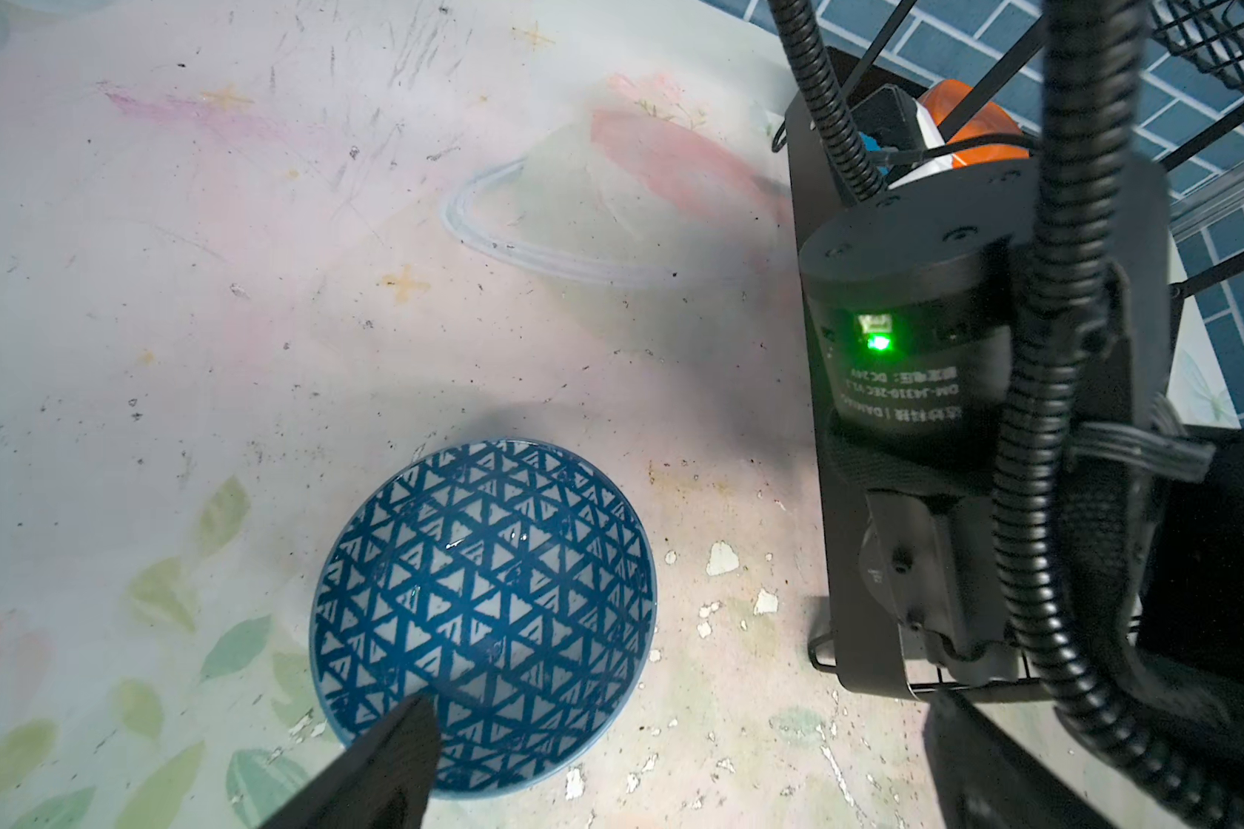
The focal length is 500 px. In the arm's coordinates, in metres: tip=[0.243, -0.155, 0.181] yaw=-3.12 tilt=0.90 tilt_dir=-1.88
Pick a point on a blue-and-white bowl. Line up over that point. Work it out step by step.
Blue-and-white bowl: pixel (485, 602)
Where the gripper would land: (561, 655)
Offset right in the image: about -0.033 m
Offset up in the image: about 0.020 m
Image right, in the arm's axes = (cos(yaw), sin(yaw)) = (cos(-3.12), sin(-3.12)) = (-1.000, -0.022)
Image up, in the arm's axes = (-sin(yaw), cos(yaw)) = (0.022, -1.000)
Move = offset right * image right + offset up * image up = -0.033 * (-1.000, -0.022) + 0.020 * (0.022, -1.000) = (0.033, -0.019) m
New position = tip + move = (0.243, -0.155) + (0.033, -0.019) = (0.276, -0.174) m
Length of the move = sqrt(0.033^2 + (-0.019)^2) = 0.038 m
Lined up before the move (within 0.02 m)? 0.038 >= 0.02, so no
